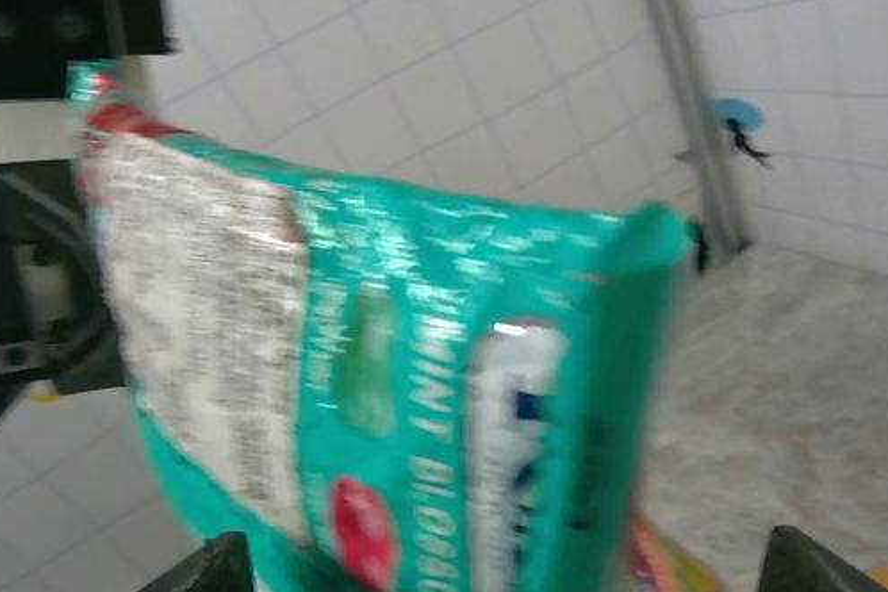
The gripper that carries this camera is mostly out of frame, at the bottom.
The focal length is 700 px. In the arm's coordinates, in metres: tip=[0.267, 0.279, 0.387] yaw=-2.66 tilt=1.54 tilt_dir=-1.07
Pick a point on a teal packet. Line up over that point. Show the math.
Teal packet: pixel (389, 377)
Going straight down, the gripper lands at: (508, 566)
Gap right in the picture ≈ 0.001 m
Gap up in the picture ≈ -0.003 m
Picture right, in the arm's axes = (cos(yaw), sin(yaw)) = (cos(-2.66), sin(-2.66)) = (-0.886, -0.463)
Picture up, in the arm's axes = (-sin(yaw), cos(yaw)) = (0.463, -0.886)
Move = gap right × picture right + gap up × picture up = 0.001 × (-0.886, -0.463) + (-0.003) × (0.463, -0.886) = (-0.002, 0.002) m
New position = tip + move = (0.267, 0.279) + (-0.002, 0.002) = (0.265, 0.281) m
Distance to move = √((-0.002)² + 0.002²) = 0.003 m
Lined up already (within 0.02 m)? 0.003 < 0.02, so yes
